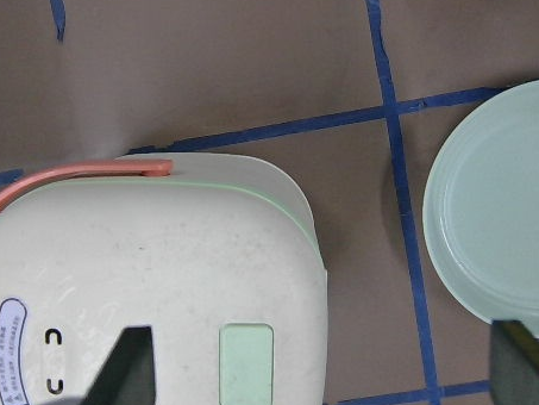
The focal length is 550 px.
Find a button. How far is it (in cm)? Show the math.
Location: (244, 342)
Opposite edges: (220, 368), (273, 368)
Apparent span = 273 - 220 = 53 px
Actual span ≈ 2.5 cm
Distance from the camera = focal length × actual span / apparent span = 550 × 2.5 / 53 = 25.9 cm
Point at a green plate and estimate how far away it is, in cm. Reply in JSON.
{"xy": [538, 203], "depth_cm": 42.9}
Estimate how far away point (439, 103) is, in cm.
43.1
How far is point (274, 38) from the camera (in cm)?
43.1
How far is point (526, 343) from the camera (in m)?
0.131
